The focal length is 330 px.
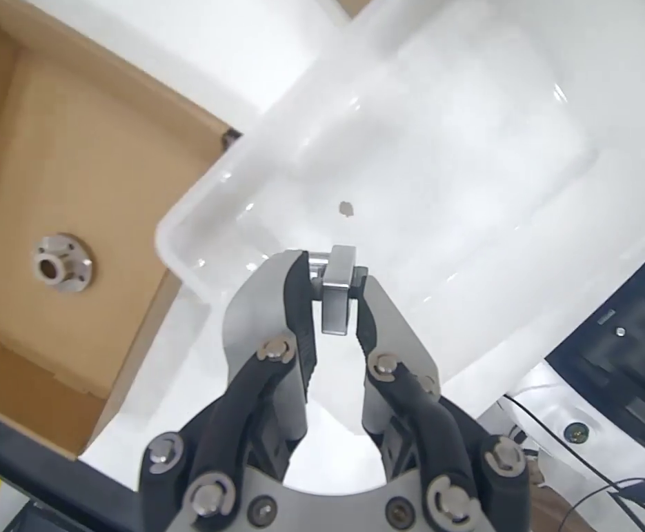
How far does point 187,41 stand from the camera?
0.250 metres

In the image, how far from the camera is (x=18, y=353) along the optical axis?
316 mm

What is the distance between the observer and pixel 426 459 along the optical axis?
0.066m

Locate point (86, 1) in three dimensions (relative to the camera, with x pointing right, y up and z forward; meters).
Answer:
(-0.182, 0.205, 0.241)

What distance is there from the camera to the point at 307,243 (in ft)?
0.957

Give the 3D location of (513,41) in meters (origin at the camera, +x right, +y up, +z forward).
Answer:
(0.143, 0.168, 0.249)

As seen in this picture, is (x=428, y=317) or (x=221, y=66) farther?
(x=428, y=317)

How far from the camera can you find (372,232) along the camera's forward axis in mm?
289

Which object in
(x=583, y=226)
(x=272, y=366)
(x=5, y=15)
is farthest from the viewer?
(x=583, y=226)

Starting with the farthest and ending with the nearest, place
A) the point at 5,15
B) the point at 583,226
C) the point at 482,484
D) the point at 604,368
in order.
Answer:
1. the point at 604,368
2. the point at 583,226
3. the point at 5,15
4. the point at 482,484

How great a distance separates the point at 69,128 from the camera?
266 mm

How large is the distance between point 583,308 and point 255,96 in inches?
13.29

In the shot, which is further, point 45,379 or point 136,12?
point 45,379

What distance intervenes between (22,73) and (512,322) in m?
0.477

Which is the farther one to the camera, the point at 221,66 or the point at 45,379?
the point at 45,379

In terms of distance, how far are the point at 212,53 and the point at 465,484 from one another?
0.989 ft

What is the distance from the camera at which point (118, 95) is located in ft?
0.831

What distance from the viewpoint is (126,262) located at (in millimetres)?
295

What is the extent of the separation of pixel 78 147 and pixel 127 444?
1.038 ft

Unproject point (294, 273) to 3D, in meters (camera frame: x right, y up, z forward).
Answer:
(-0.011, -0.003, 0.125)

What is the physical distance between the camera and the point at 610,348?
62.4 centimetres

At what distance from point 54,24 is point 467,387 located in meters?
0.429

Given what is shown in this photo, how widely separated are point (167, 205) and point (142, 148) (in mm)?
50
